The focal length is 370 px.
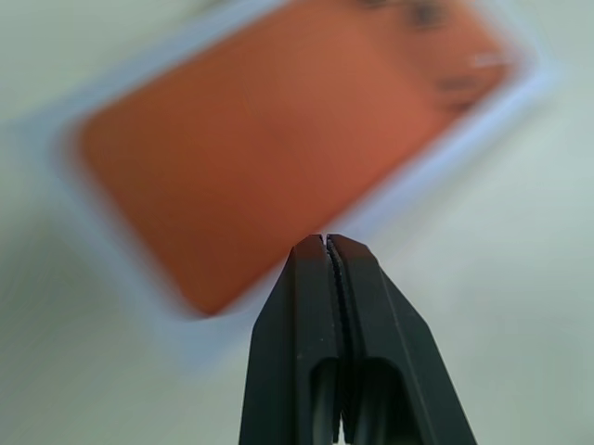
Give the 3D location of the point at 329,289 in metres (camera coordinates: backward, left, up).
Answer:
(-0.070, -0.007, -0.013)

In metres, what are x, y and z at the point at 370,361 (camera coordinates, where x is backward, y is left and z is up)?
(-0.058, -0.013, -0.022)

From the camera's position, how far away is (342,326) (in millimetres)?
67

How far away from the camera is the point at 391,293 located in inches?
2.79

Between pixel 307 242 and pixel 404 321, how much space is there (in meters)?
0.031

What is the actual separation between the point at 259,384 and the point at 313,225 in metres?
0.056

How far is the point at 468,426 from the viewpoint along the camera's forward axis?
0.053 metres

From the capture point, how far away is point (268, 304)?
70 millimetres

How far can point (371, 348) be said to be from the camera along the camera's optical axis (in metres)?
0.059

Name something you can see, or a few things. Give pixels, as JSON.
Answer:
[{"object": "phone", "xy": [251, 158]}]

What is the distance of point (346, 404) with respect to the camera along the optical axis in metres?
0.063

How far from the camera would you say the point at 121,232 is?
0.097 m

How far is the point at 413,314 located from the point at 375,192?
0.180ft

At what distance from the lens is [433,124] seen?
0.415 feet
